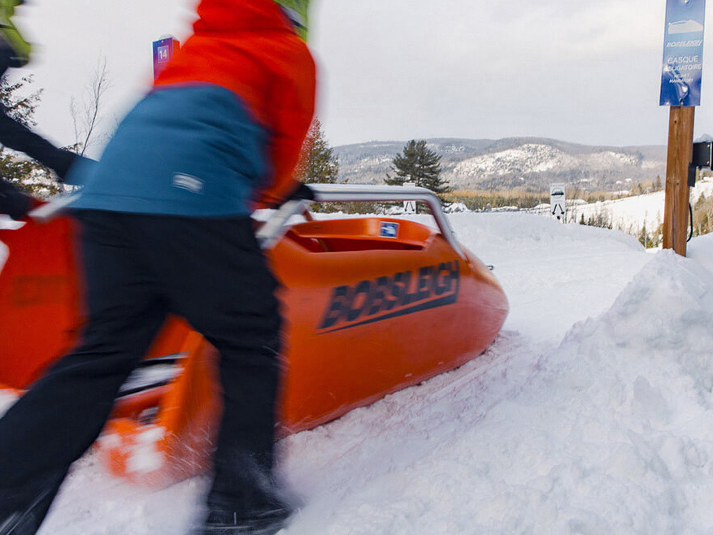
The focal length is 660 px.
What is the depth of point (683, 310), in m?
2.18
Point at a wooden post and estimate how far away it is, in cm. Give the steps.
Position in the image: (679, 179)
Edges: (676, 252), (682, 107)
Size in the image = √((682 − 676)² + (252 − 107)²) = 145 px
True size ≈ 104.4 cm
Distance from the camera = focal length × true size ÷ size in the image = 660 × 104.4 ÷ 145 = 475.2 cm
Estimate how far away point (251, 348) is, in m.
1.47
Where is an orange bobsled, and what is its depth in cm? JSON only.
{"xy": [329, 314], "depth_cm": 186.0}
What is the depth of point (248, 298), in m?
1.45
